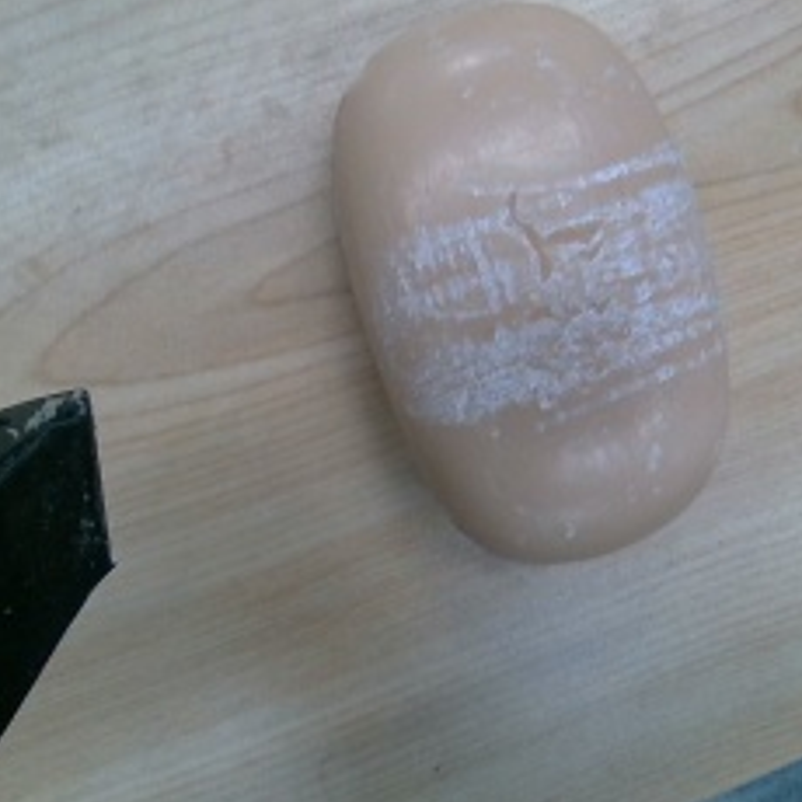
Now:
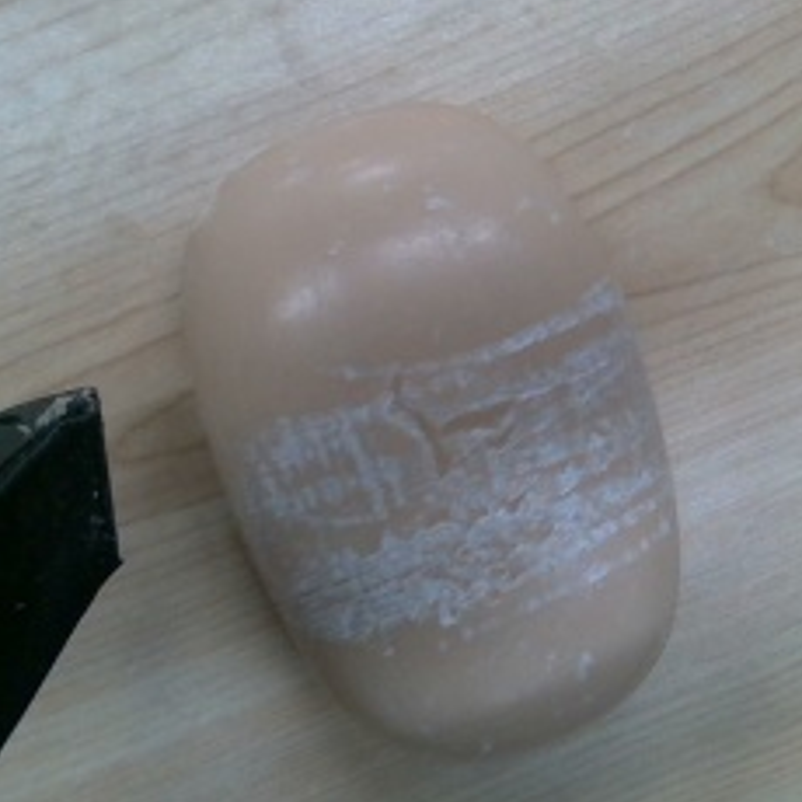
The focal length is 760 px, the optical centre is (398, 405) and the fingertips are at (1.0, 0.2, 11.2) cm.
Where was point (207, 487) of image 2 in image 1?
[333, 327]
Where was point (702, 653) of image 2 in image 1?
[742, 508]
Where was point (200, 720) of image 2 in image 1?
[309, 542]
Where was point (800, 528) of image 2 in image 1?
out of view
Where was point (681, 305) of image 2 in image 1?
[723, 197]
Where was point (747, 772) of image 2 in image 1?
[782, 624]
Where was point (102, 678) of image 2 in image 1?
[226, 497]
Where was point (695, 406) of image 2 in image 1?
[734, 284]
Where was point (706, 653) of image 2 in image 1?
[745, 509]
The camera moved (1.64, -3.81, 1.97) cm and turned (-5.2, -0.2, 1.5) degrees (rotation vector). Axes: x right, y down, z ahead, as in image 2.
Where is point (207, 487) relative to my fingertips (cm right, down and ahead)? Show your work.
Match in image 1: (333, 327)
Lens distortion: small
Without the rotation = (333, 327) rotated by (5.2, 0.2, -1.5) degrees = (332, 258)
Shift in y = 258 - 487 = -229 px
Pixels from centre = 258 - 405 = -147 px
Depth = (focal length * move down - pixels from centre * move ahead) / shift = (760 * (-3.81) - (-147) * 1.97) / (-229) = (-2895.6 - (-289.59)) / (-229) = -2606.01 / (-229) = 11.4 cm
Right of the camera = (x - centre x) * depth / focal length = (207 - 398) * 11.4 / 760 = -2.9 cm
Down from the camera = (y - centre y) * depth / focal length = (487 - 405) * 11.4 / 760 = 1.2 cm
Offset = (right, down, depth) - fingertips = (-2.9, 1.2, 11.4) - (1.0, 0.2, 11.2) = (-3.9, 1.0, 0.2) cm
Between the fingers? maybe
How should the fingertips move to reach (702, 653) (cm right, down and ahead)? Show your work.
Match in image 1: (742, 508)
Lens distortion: small
Without the rotation = (742, 508) rotated by (5.2, 0.2, -1.5) degrees = (744, 430)
Shift in y = 430 - 653 = -223 px
Pixels from centre = 430 - 405 = 25 px
Depth = (focal length * move down - pixels from centre * move ahead) / shift = (760 * (-3.81) - 25 * 1.97) / (-223) = (-2895.6 - 49.25) / (-223) = -2944.85 / (-223) = 13.2 cm
Right of the camera = (x - centre x) * depth / focal length = (702 - 398) * 13.2 / 760 = 5.3 cm
Down from the camera = (y - centre y) * depth / focal length = (653 - 405) * 13.2 / 760 = 4.3 cm
Offset = (right, down, depth) - fingertips = (5.3, 4.3, 13.2) - (1.0, 0.2, 11.2) = (4.3, 4.1, 2.0) cm
Between the fingers? no
